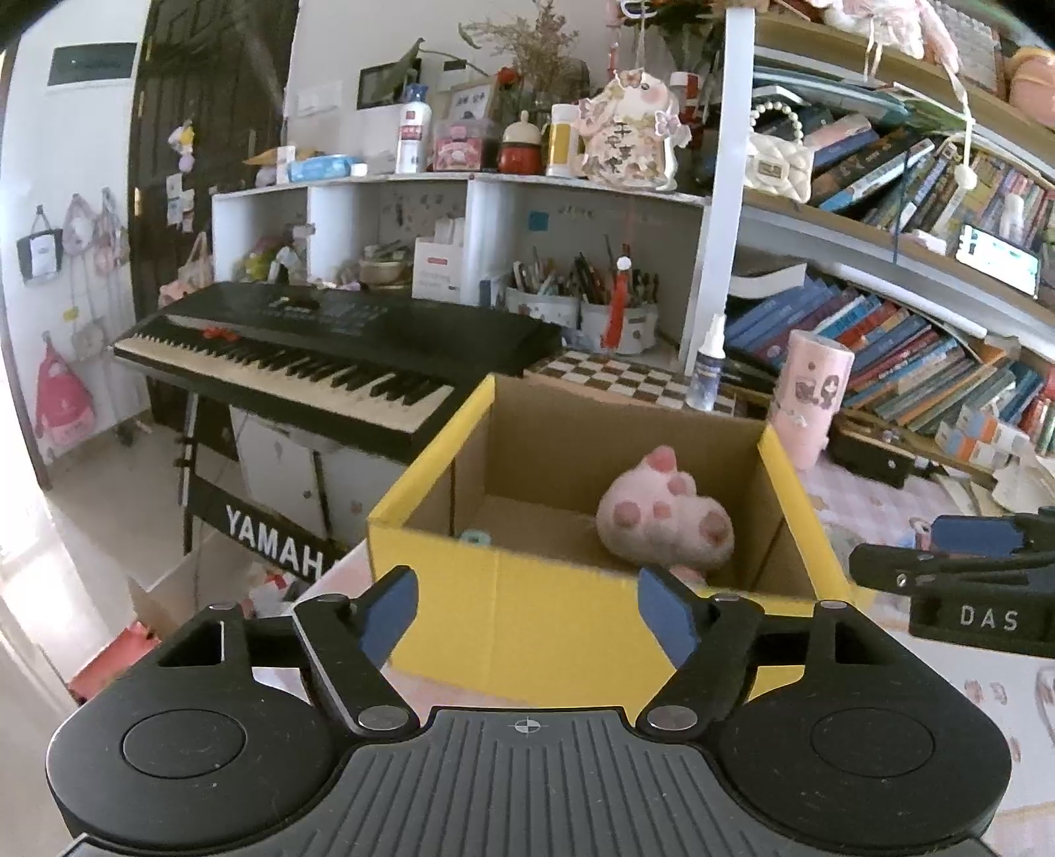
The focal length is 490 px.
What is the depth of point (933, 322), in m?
0.559
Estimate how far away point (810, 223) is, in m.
0.607
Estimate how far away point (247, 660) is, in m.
0.068
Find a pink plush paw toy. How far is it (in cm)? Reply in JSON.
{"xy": [666, 520], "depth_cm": 34.2}
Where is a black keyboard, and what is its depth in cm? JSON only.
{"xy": [316, 356], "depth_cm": 68.6}
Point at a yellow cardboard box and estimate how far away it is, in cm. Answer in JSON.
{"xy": [527, 620], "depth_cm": 22.2}
